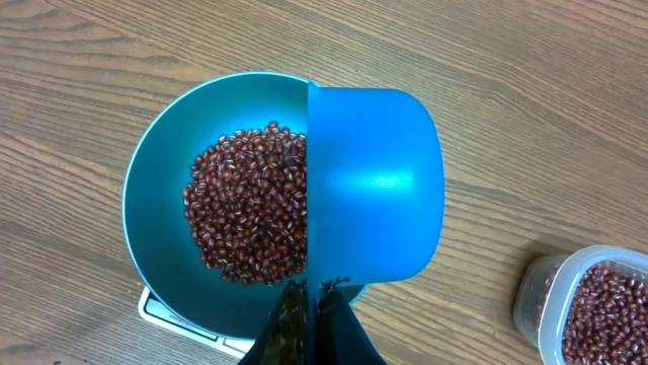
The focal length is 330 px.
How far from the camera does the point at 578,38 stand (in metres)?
0.335

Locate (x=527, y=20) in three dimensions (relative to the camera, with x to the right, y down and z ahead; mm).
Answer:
(210, -163, 331)

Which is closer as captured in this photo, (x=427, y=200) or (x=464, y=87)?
(x=427, y=200)

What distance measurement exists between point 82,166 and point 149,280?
164 mm

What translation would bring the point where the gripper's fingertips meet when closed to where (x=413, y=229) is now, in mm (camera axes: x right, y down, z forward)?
(27, -21, 1)

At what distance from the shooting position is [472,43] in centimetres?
32.6

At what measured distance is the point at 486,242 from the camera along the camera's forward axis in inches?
12.45

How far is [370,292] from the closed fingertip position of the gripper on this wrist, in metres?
0.228

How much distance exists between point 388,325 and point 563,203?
21.2 centimetres

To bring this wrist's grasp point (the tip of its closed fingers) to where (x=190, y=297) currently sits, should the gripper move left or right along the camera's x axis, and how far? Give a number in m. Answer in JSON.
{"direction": "left", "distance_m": 0.085}

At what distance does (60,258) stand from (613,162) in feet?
1.758

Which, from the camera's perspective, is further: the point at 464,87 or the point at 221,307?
the point at 464,87

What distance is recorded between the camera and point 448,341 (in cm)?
30.9

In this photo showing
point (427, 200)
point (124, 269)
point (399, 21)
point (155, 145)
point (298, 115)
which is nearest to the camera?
point (427, 200)

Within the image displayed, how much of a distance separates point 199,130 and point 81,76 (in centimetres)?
15.4

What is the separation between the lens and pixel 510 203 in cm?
32.0

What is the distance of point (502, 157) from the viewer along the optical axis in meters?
0.322

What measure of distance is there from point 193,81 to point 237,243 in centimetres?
16.1

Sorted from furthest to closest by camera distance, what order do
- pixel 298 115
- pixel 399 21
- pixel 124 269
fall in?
1. pixel 399 21
2. pixel 124 269
3. pixel 298 115

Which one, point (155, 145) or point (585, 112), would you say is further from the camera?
point (585, 112)

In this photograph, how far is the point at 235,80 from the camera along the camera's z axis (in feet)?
0.678

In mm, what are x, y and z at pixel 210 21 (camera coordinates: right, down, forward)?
(-105, -150, 308)

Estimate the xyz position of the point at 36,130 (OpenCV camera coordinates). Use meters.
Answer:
(-0.254, -0.045, 0.291)

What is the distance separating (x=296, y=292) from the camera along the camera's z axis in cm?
8.3

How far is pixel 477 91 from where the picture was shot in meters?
0.323

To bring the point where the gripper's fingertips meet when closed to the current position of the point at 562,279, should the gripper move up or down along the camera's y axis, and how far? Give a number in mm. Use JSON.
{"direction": "down", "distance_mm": 41}

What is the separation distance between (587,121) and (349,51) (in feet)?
0.827
